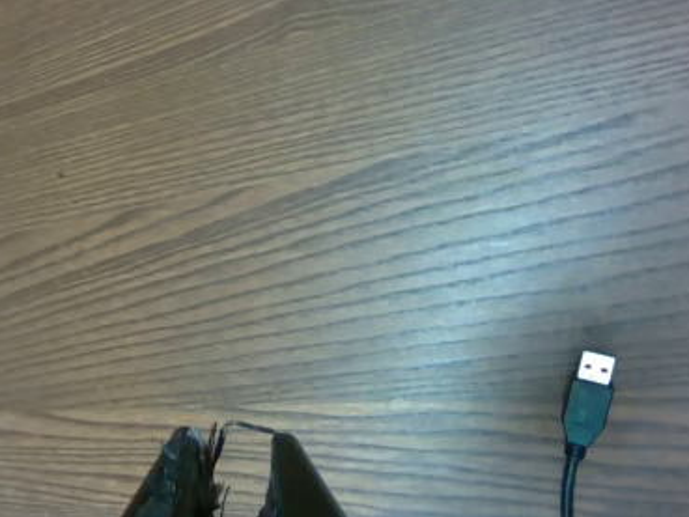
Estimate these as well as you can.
Input: how far away is the point at [454, 432] from the camera in this shot
No need to be exact.
Output: ~30 centimetres
Input: Could you tell me how far apart the point at [14, 200] and the point at [163, 174] really are? No need to be exact.
Output: ~12 centimetres
Input: Quick one: the point at [34, 99] or the point at [469, 452], which is farther out from the camera?
Output: the point at [34, 99]
Input: Find the distance between the point at [14, 200] and the camera. No need to be exact.
Output: ~39 centimetres
